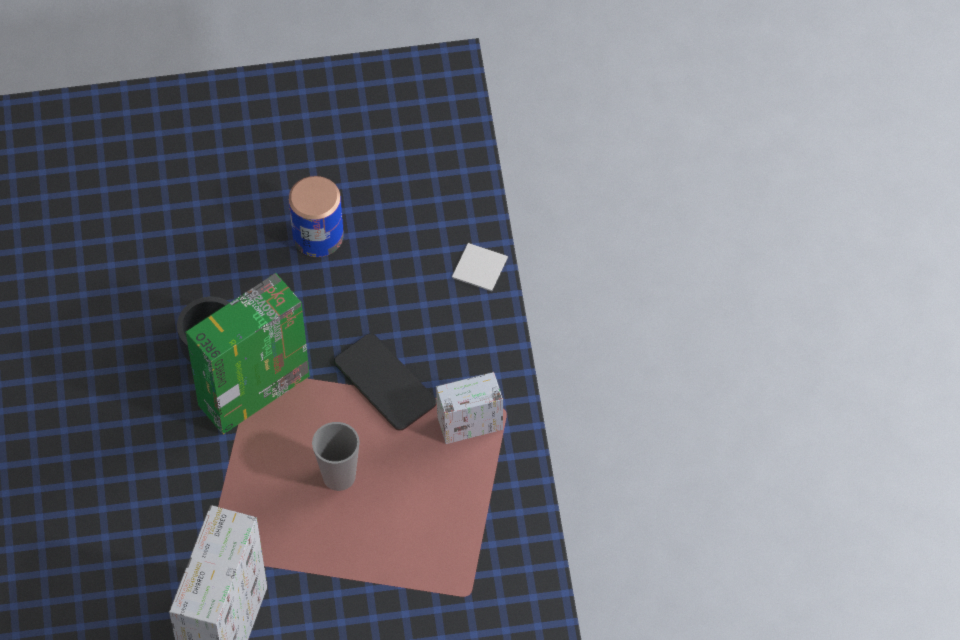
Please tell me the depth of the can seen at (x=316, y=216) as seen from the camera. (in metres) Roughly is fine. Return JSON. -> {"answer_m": 4.7}
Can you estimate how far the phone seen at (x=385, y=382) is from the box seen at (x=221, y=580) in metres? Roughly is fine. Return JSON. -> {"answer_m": 0.5}
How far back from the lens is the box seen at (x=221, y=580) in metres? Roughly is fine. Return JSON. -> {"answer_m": 4.3}
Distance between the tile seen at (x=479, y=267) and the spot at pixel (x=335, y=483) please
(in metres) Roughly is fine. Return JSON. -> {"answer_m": 0.4}
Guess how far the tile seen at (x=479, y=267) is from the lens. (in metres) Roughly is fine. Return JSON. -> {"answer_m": 4.8}
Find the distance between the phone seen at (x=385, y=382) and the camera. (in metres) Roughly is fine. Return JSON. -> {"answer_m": 4.7}
